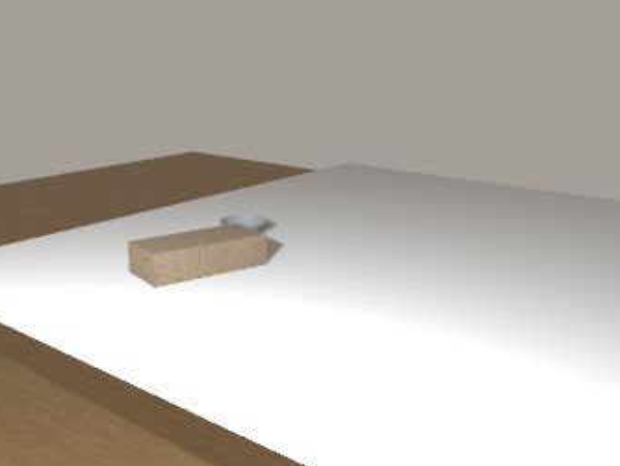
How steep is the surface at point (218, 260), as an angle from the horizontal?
90°.

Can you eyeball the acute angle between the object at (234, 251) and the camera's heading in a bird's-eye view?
51°.

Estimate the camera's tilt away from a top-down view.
74°.

